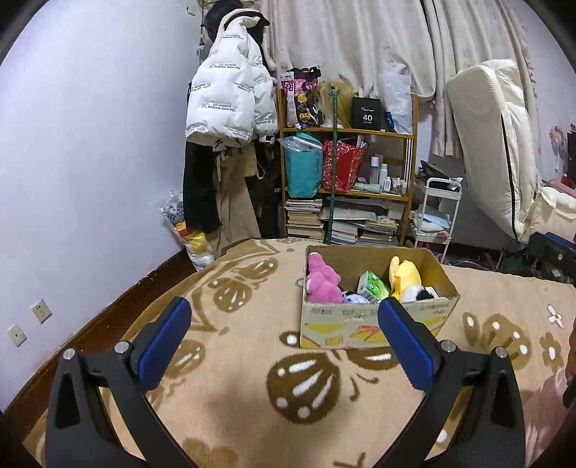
<question>Tell me if the pink plush at (x=322, y=281) is nearer to the camera than 20 inches.</question>
<answer>Yep</answer>
<question>distance from camera to the yellow plush at (x=404, y=275)? Tell me briefly.</question>
<answer>It's roughly 13.6 inches from the lens.</answer>
<question>between the wooden shelf at (x=375, y=195) and the tan patterned blanket at (x=234, y=360) which is further from camera
Tell me briefly.</question>
<answer>It would be the wooden shelf.</answer>
<question>From where the camera sits, does the white puffer jacket at (x=226, y=100) lie nearer than the green packet at (x=372, y=286)?</question>
<answer>Nope</answer>
<question>I'm checking: point (x=278, y=127) further than 28 inches from the camera?</question>
<answer>Yep</answer>
<question>Tell me the distance from the viewpoint to point (x=444, y=370). Tell me briefly.</question>
<answer>The depth is 1.9 inches.</answer>
